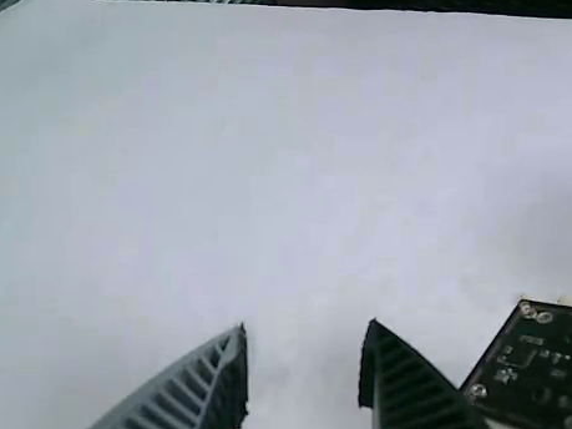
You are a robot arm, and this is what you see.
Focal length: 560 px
- Q: distance between the point at (474, 41) and the point at (431, 19)?
A. 5 centimetres
B. 7 centimetres
- A
- Which of these two is further from the camera: the point at (128, 140), the point at (223, 205)?
A. the point at (128, 140)
B. the point at (223, 205)
- A
- How far is the point at (165, 316) from me, looking through this camera?
A. 18 centimetres
B. 47 centimetres
C. 76 centimetres
D. 29 centimetres
- D
- Taking depth into account, what's the distance between the point at (161, 222) and the point at (165, 316)?
A. 4 centimetres
B. 7 centimetres
- B
